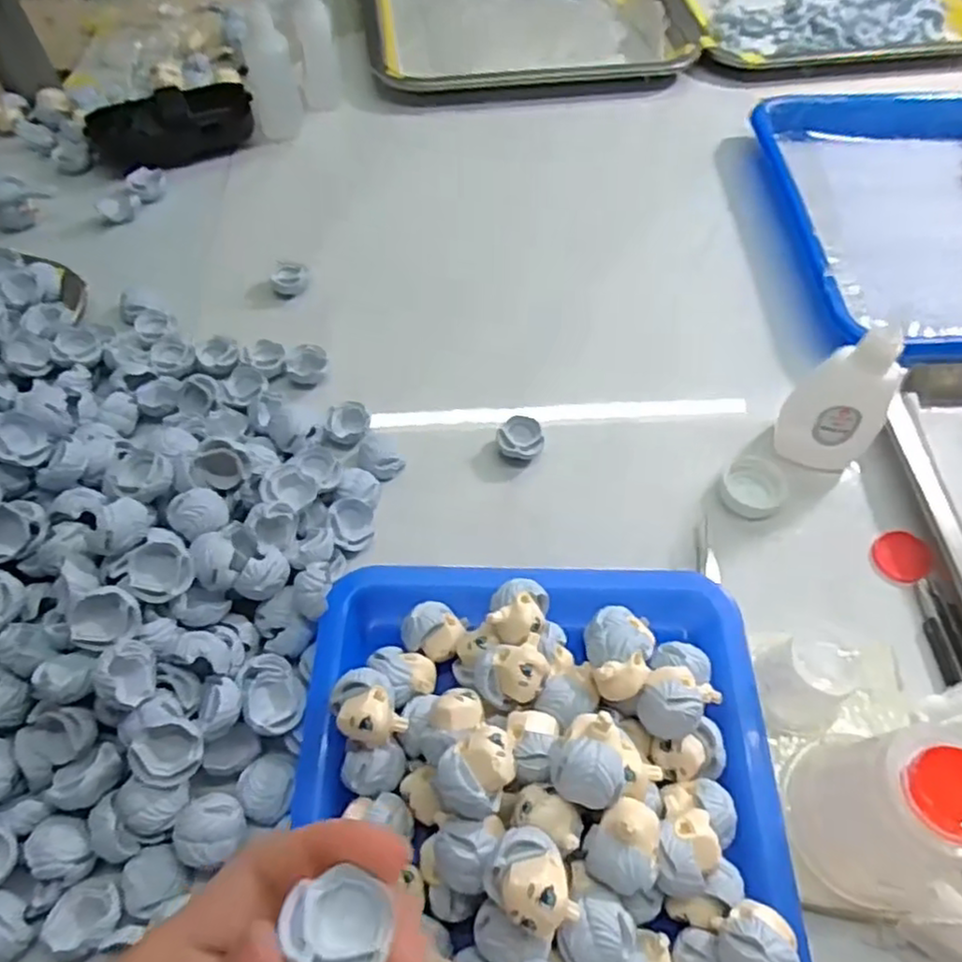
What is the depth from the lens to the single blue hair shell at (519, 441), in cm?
35.6
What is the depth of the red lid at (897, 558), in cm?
32.5
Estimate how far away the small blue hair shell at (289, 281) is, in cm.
42.0
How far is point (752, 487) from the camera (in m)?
0.339
